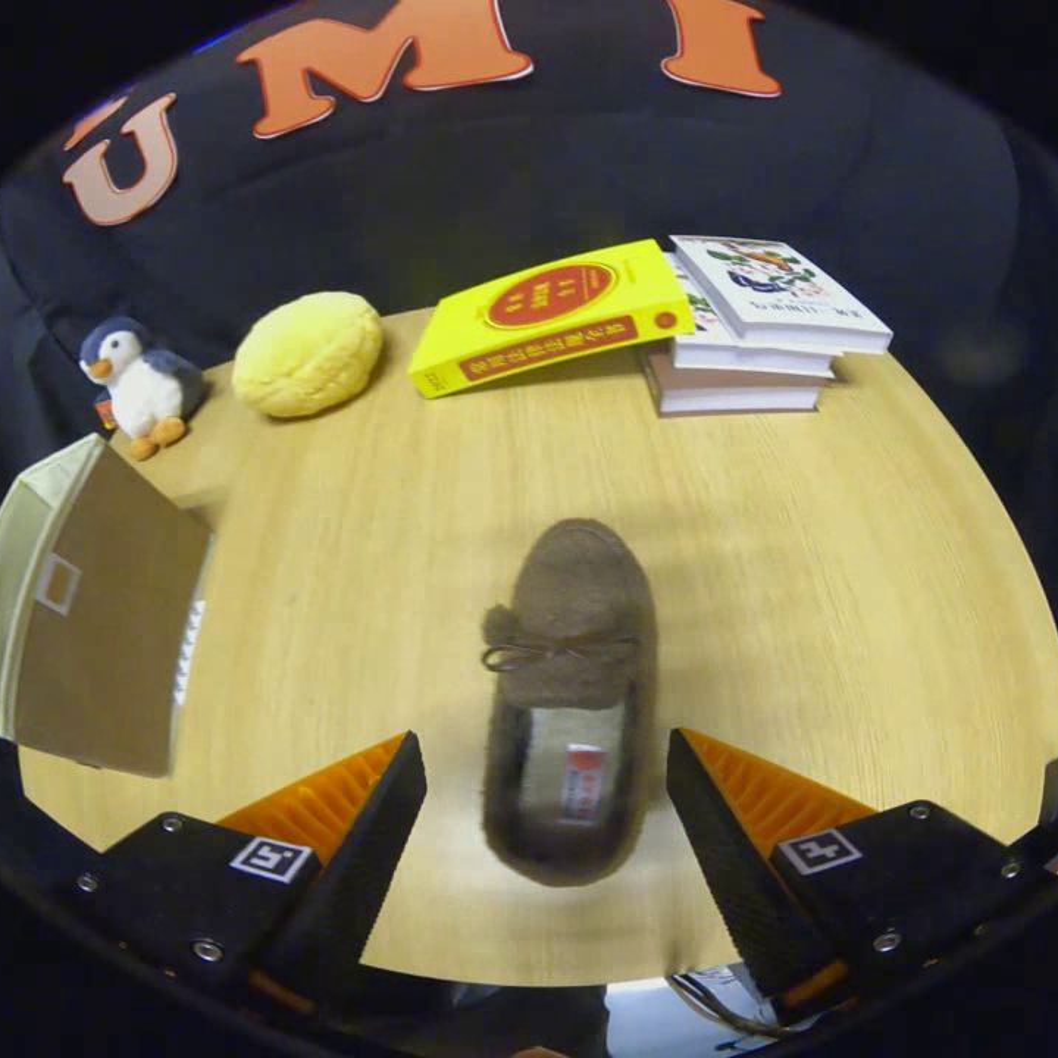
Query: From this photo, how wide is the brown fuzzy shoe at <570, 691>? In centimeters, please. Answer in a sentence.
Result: To fit around the brown fuzzy shoe at <570, 691>, the fingers should spread 7.7 cm.
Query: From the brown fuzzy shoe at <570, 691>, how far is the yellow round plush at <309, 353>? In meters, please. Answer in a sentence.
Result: The Euclidean distance from the brown fuzzy shoe at <570, 691> to the yellow round plush at <309, 353> measures 0.412 m.
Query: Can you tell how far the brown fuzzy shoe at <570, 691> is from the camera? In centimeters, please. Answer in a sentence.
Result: The z-distance from the camera to the brown fuzzy shoe at <570, 691> is 20.4 cm.
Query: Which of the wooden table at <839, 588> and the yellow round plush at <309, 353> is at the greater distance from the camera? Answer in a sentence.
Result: Ranking the wooden table at <839, 588> and the yellow round plush at <309, 353> by depth, the farther comes out as the yellow round plush.
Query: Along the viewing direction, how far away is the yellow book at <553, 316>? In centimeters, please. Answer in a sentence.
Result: From the viewpoint of this photo, the yellow book at <553, 316> is 38.0 cm away.
